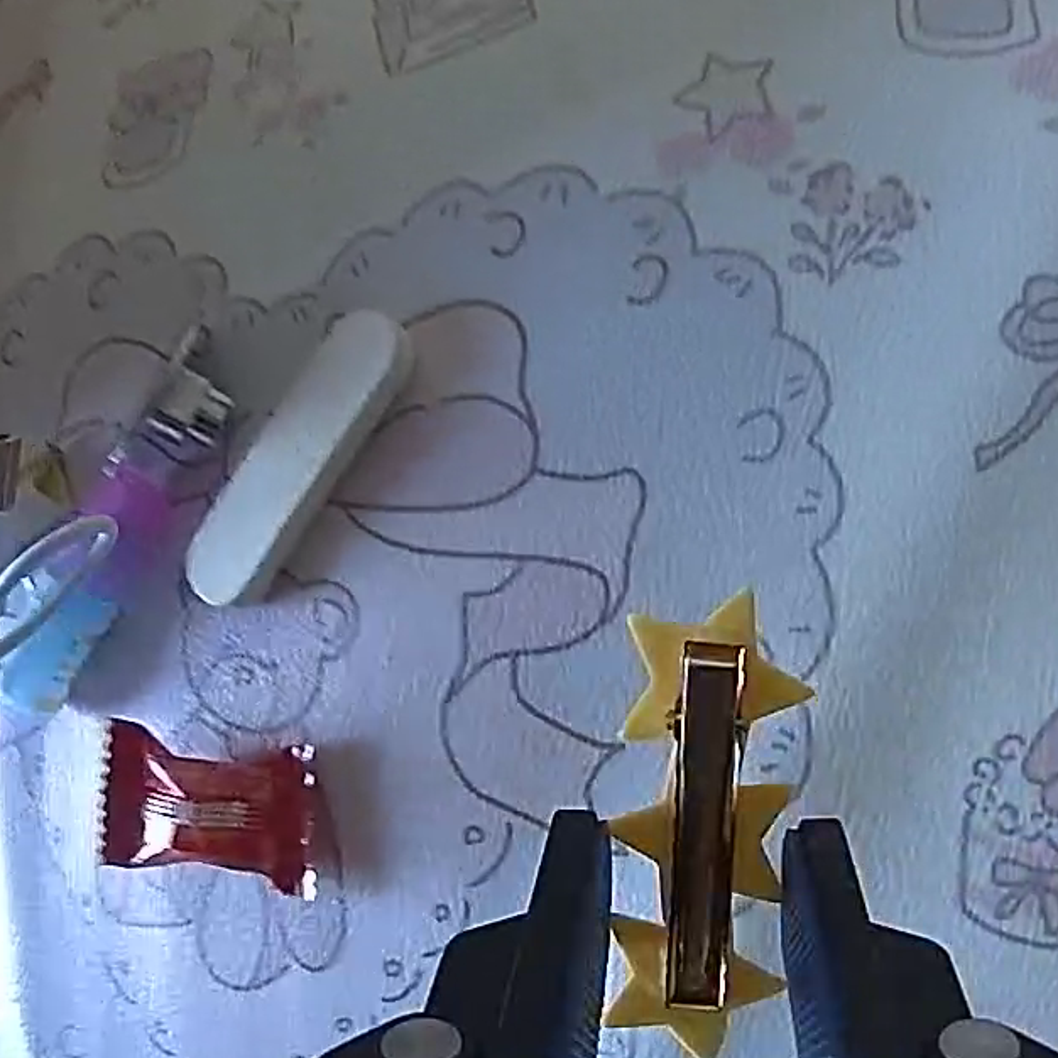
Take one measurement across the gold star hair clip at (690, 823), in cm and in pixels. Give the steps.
Real span ~ 1.8 cm
Opposite edges: (618, 816), (768, 831)
Span in the image = sqrt((768 - 618)**2 + (831 - 816)**2) = 151 px
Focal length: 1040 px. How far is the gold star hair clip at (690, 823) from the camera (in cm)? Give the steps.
Distance = focal length * real span / span in the image = 1040 * 1.8 / 151 = 12.4 cm
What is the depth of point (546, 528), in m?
0.180
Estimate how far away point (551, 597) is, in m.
0.179
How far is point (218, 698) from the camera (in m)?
0.191
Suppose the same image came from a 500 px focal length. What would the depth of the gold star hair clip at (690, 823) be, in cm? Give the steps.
Distance = focal length * real span / span in the image = 500 * 1.8 / 151 = 6.0 cm
